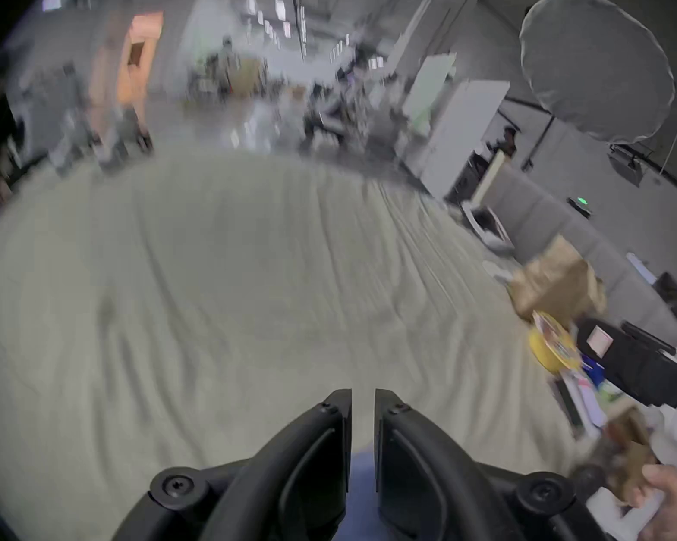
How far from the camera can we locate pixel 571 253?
0.413 m

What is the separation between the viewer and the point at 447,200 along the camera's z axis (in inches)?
103.24

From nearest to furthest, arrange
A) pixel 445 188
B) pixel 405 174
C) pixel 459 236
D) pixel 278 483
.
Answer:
pixel 278 483 → pixel 459 236 → pixel 445 188 → pixel 405 174

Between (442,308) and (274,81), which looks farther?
(274,81)

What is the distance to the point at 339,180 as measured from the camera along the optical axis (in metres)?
0.817

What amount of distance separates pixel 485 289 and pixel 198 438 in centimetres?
68.2

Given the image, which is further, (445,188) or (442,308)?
(445,188)

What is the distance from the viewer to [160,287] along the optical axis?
0.926ft

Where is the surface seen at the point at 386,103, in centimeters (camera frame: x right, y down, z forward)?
(95.2, -373.5, 459.1)

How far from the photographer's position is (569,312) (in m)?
0.483

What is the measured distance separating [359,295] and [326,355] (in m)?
0.137

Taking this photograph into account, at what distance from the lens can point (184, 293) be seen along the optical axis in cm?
29.1

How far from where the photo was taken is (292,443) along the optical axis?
6.3cm

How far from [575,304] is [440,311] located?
0.462 meters

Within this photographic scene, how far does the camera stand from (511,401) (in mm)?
317

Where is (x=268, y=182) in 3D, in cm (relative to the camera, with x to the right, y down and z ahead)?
(-19.4, -24.1, 63.0)

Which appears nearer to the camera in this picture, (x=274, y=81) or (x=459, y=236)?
(x=459, y=236)

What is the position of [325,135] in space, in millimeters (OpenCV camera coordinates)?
(-232, -1957, 3232)

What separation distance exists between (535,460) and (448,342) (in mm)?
274

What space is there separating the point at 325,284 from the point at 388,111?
3951mm

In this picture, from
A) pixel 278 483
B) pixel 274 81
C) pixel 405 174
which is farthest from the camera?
pixel 274 81

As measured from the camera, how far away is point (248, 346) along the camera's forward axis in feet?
0.891

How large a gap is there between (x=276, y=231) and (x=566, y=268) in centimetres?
67.3
